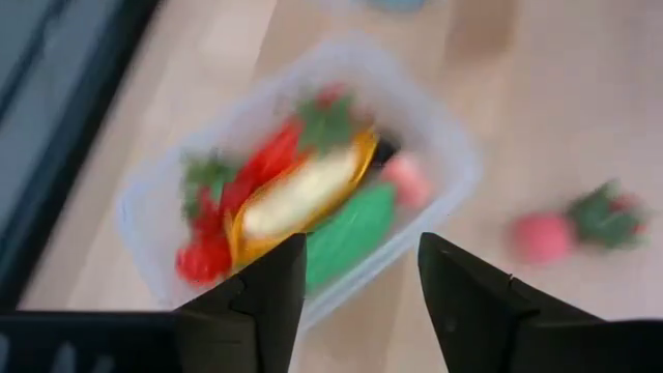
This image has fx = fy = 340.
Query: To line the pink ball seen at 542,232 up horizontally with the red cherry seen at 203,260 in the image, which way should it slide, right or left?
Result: left
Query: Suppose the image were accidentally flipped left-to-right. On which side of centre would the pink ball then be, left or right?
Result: left
